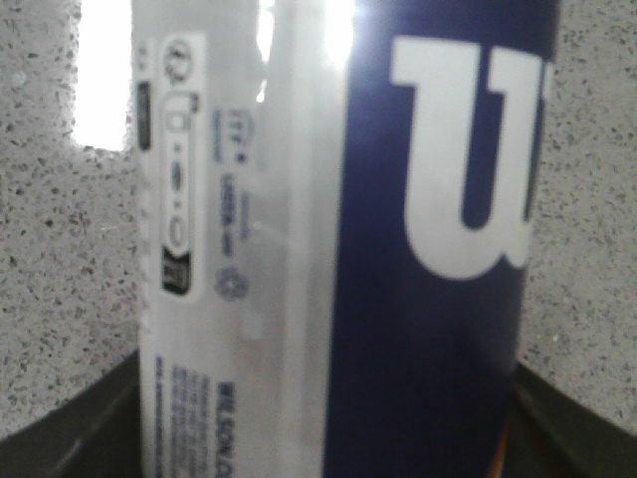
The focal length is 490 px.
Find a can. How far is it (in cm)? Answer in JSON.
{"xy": [336, 149], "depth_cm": 6.1}
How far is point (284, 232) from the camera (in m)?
0.063
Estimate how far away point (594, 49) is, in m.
0.175
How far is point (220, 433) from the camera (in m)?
0.069
